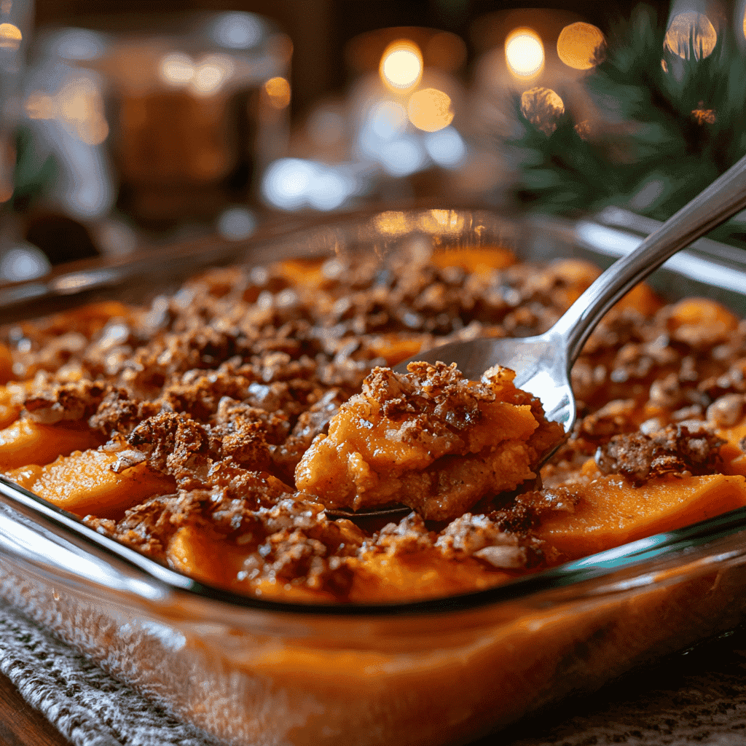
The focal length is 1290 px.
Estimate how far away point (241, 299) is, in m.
0.443
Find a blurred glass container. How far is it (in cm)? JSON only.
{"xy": [159, 113], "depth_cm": 56.4}
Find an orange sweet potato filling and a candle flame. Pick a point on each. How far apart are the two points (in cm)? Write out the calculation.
Orange sweet potato filling: pixel (425, 441), depth ≈ 33.7 cm
Candle flame: pixel (401, 65), depth ≈ 70.8 cm
Difference across the image ≈ 18.6 cm
Depth difference = 70.8 − 33.7 = 37.1 cm
Distance = √(difference across the image² + depth difference²) = √(18.6² + 37.1²) = 41.5 cm
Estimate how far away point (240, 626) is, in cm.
30.3
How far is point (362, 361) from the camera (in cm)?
39.0
